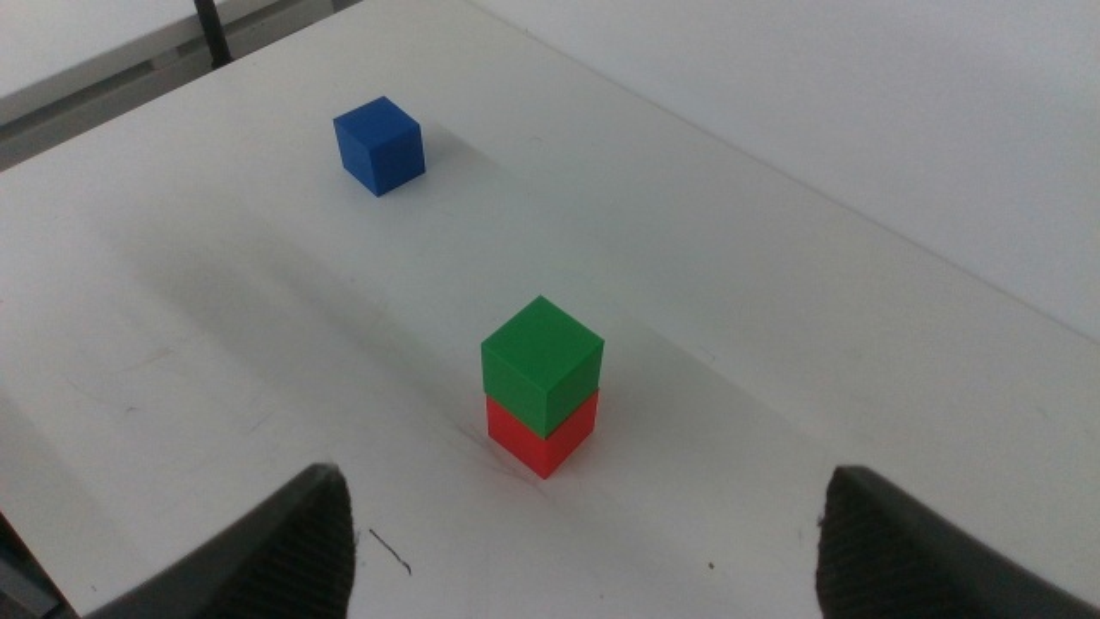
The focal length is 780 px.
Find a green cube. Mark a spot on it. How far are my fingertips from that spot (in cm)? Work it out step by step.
Where the fingertips would meet: at (593, 515), depth ≈ 11.9 cm
Green cube: at (543, 351), depth ≈ 43.5 cm
Forward = object depth − fingertip depth = 43.5 − 11.9 = 31.6 cm
Right of the fingertips ≈ -1.0 cm
Down from the fingertips ≈ -0.7 cm
Straight-line distance = √(forward² + right² + down²) = √(31.6² + (-1.0)² + (-0.7)²) = 31.6 cm
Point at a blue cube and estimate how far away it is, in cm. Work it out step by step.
Pixel: (380, 140)
Edge pixels: (362, 107), (400, 184)
Size in pixels = √((400 − 362)² + (184 − 107)²) = 86 px
Real size ≈ 6.7 cm
Distance from the camera = focal length × real size ÷ size in pixels = 780 × 6.7 ÷ 86 = 60.8 cm
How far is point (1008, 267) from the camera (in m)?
0.610
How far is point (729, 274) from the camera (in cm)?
60.8
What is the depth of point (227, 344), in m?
0.551
